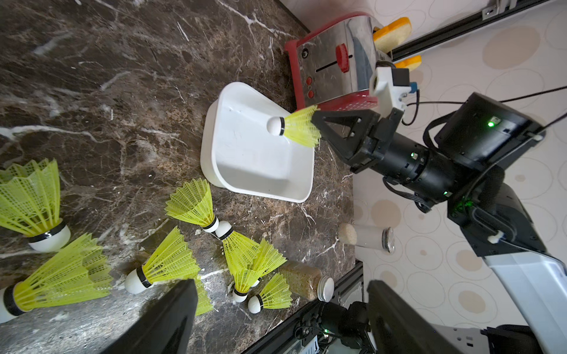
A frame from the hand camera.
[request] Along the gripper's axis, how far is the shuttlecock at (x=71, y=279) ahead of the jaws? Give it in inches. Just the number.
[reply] 2.2
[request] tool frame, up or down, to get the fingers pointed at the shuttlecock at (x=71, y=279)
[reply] down
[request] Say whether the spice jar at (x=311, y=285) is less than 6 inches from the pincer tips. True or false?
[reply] false
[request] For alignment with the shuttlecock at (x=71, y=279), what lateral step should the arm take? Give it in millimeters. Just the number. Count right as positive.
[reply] -186
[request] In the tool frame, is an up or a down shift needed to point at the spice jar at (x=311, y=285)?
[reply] down
